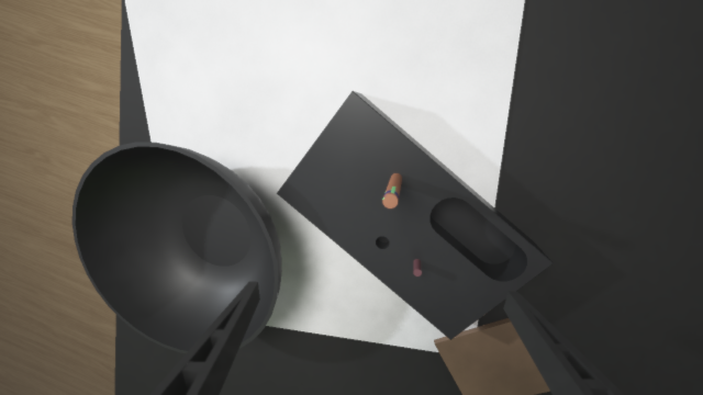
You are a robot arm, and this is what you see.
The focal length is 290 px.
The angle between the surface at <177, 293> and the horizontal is 49°.
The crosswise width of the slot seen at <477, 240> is 27 millimeters.
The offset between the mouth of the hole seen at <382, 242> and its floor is 11 millimeters.
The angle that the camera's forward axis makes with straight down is 20°.
